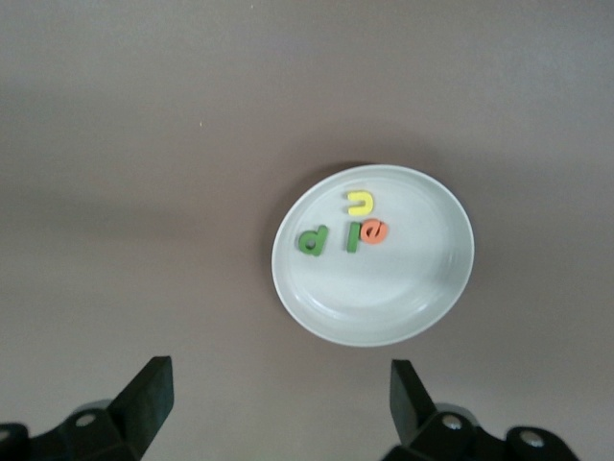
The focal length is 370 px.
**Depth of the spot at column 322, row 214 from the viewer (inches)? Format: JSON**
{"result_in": 14.1}

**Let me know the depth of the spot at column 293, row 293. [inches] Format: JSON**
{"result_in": 15.1}

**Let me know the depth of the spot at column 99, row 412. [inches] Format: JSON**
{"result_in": 4.3}

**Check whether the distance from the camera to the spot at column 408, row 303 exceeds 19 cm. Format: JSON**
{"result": true}

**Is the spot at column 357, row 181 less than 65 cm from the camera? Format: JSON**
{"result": true}

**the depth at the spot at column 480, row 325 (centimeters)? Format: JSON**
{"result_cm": 42.0}

